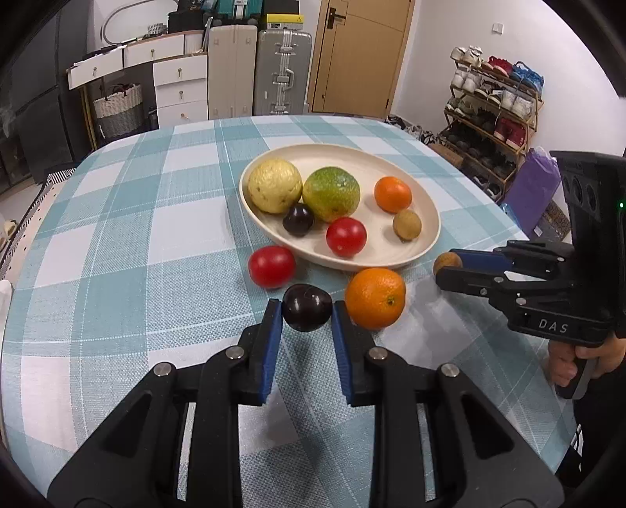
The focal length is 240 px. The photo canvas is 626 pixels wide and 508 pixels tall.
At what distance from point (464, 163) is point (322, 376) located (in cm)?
180.1

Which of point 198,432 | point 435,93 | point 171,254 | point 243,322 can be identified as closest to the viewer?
point 198,432

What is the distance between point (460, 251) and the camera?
0.569ft

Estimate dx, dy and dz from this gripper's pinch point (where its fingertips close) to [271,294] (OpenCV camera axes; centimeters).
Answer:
(-2.4, -0.1, 3.3)

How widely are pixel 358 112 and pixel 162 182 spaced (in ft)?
7.687

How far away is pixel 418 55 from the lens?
1.544 m

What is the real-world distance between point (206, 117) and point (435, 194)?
4.931 feet

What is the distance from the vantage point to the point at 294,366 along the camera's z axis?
130mm

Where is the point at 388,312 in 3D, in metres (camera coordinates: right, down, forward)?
(0.049, 0.040, 0.133)

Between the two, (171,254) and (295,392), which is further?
(171,254)

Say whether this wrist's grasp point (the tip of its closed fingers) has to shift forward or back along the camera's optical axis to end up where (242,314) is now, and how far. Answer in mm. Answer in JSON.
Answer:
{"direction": "forward", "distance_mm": 19}

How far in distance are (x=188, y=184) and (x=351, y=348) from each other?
0.794ft

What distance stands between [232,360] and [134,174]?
0.982ft

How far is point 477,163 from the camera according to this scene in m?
1.259

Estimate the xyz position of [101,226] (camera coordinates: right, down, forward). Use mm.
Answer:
(-212, -19, 181)

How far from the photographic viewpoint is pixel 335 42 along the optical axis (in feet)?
4.928

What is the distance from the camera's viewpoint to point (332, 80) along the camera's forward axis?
1.786 metres

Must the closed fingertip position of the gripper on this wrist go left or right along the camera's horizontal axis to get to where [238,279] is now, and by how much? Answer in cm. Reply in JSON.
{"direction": "left", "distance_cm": 4.9}

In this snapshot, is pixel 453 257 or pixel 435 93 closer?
pixel 453 257

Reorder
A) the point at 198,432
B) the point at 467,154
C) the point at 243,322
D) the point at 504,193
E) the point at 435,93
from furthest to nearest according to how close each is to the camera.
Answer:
the point at 435,93
the point at 467,154
the point at 504,193
the point at 243,322
the point at 198,432

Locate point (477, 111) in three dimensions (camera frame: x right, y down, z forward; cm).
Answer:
(122.5, -95.5, 119.6)

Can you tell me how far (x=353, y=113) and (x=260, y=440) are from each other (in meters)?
2.504

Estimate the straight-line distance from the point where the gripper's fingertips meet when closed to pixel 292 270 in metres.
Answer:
0.034

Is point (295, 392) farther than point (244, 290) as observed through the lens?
No

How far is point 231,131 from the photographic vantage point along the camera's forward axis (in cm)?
36.0

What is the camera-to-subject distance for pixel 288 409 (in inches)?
4.37

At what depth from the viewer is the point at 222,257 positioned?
17.9cm
